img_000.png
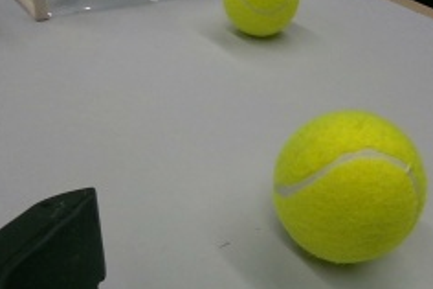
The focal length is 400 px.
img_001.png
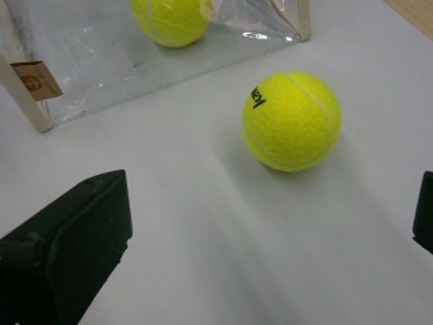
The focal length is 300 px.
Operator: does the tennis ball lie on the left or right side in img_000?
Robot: right
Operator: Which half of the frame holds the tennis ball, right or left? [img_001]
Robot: right
